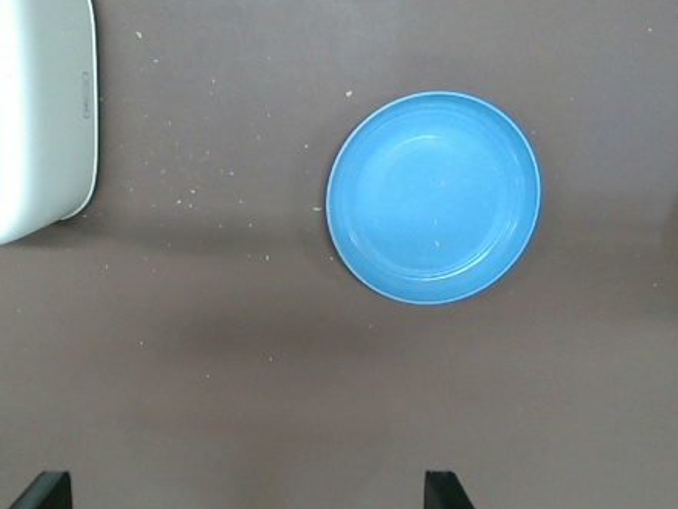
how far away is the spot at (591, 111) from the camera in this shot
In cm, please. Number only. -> 57.6
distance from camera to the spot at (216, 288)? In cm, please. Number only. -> 58.6
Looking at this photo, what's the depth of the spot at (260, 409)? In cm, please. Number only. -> 62.3
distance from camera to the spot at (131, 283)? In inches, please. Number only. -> 22.7
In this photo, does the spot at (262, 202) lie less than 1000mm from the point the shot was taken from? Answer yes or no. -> yes
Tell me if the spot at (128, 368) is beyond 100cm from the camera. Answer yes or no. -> no
